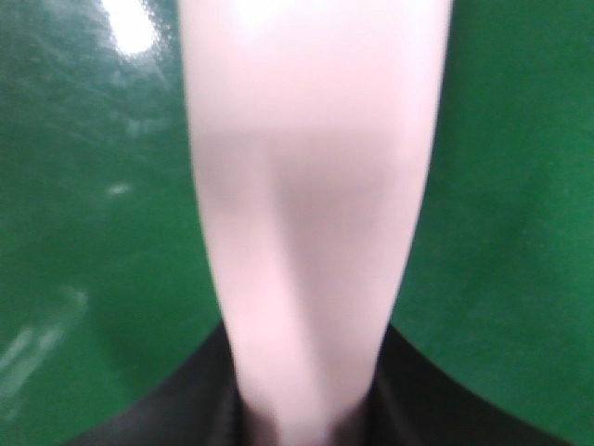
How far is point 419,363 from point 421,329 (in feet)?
0.246

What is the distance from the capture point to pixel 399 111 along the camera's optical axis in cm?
8.1

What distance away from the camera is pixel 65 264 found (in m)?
0.141

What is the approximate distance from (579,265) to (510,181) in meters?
0.040

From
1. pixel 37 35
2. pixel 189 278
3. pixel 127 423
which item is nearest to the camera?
pixel 127 423

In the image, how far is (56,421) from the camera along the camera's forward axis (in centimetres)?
16.0

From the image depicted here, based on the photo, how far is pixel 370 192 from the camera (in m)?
0.081

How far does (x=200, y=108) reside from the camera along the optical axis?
3.54 inches

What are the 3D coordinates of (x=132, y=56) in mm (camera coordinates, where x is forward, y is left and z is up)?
(122, 44, 40)

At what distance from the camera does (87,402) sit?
15.9 cm

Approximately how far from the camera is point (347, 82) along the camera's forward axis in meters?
0.073

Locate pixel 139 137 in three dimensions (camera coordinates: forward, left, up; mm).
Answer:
(130, 44, 20)

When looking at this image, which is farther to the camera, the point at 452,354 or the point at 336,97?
the point at 452,354

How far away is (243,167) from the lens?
3.16 inches

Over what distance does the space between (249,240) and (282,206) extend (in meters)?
0.010

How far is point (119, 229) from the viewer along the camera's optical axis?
0.456ft

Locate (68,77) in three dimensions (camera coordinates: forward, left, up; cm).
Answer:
(12.4, 6.1, 3.5)

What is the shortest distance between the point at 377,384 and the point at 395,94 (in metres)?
0.051

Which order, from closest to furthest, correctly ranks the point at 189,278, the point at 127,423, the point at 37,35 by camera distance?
1. the point at 127,423
2. the point at 37,35
3. the point at 189,278

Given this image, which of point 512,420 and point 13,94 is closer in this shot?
point 512,420

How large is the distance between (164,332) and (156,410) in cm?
8.5

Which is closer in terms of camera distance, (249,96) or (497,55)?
(249,96)

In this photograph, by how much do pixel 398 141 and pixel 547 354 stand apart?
0.126 metres
